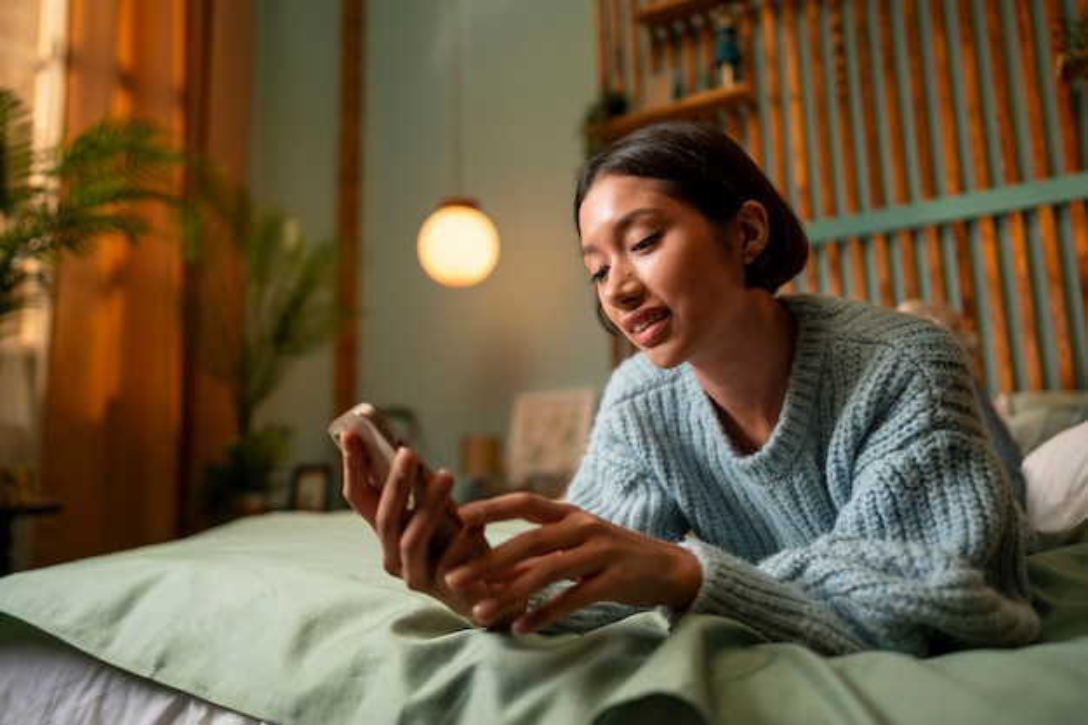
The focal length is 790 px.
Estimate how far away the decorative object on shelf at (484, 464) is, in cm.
295.5
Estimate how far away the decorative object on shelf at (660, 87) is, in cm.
282.6
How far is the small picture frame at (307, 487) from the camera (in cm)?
313.3
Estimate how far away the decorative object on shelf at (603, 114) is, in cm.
293.0
